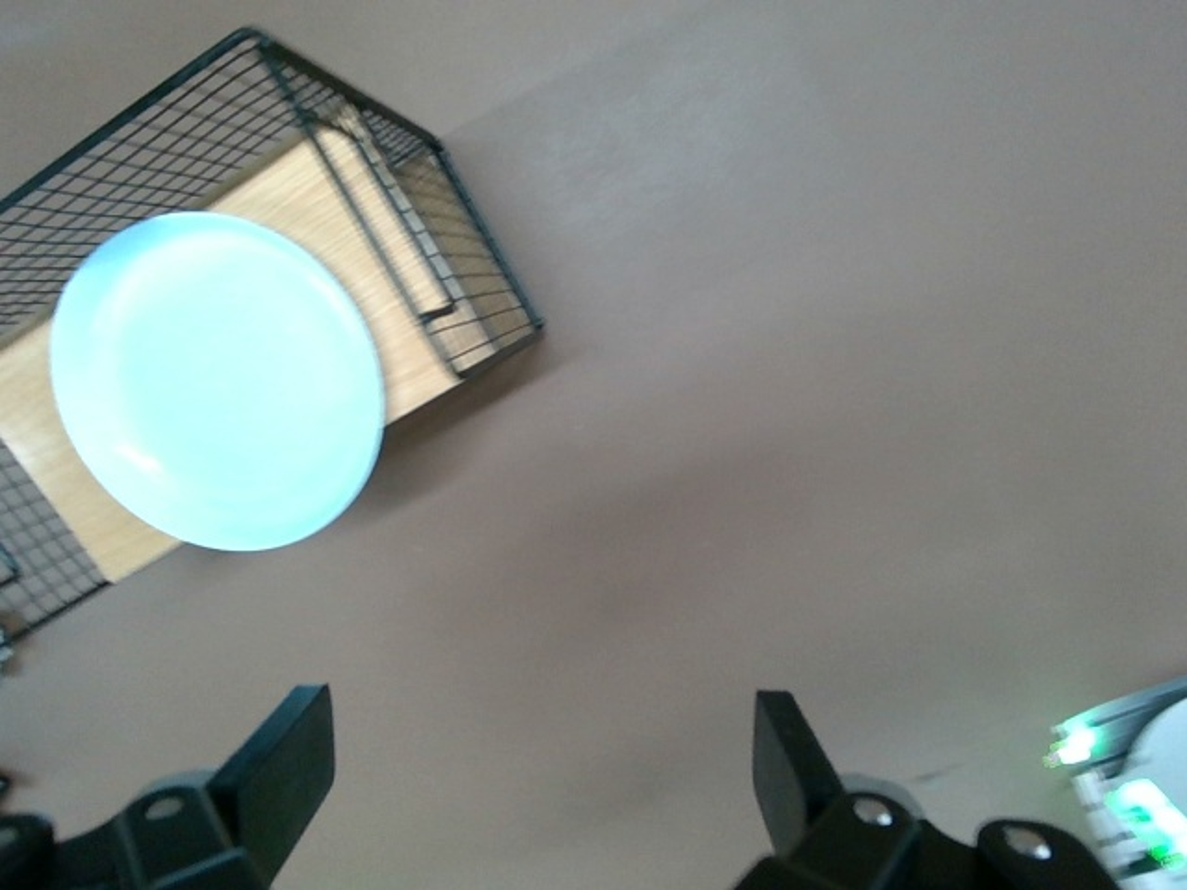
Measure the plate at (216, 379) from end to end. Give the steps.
Physical size ≈ 18.6 cm
Opposite edges: (92, 254), (345, 507)
Size in the image = √((345 − 92)² + (507 − 254)²) = 358 px
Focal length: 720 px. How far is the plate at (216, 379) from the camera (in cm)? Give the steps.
Depth = focal length × physical size / size in the image = 720 × 18.6 / 358 = 37.4 cm
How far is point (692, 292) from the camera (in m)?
0.528
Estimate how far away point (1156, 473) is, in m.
0.536
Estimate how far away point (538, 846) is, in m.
0.662
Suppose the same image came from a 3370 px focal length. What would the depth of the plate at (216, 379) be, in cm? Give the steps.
Depth = focal length × physical size / size in the image = 3370 × 18.6 / 358 = 175.1 cm
